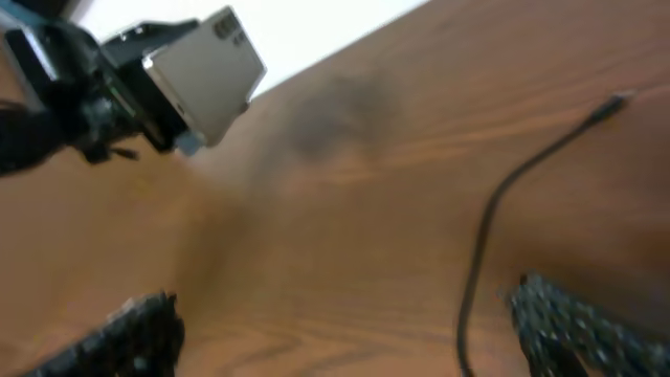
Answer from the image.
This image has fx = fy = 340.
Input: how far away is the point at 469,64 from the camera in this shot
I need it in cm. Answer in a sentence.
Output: The point at 469,64 lies at roughly 38.0 cm from the camera.
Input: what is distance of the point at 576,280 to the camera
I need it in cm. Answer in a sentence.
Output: Measured from the camera, the point at 576,280 is 20.0 cm away.
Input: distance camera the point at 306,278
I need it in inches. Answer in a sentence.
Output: The distance between the lens and the point at 306,278 is 13.6 in.
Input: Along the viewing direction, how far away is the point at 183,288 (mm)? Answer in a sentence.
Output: The estimated depth of the point at 183,288 from the camera is 487 mm.
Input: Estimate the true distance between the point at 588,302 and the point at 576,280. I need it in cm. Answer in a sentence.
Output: The direct distance between the point at 588,302 and the point at 576,280 works out to 1.4 cm.
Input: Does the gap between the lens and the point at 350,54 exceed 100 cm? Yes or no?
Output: no
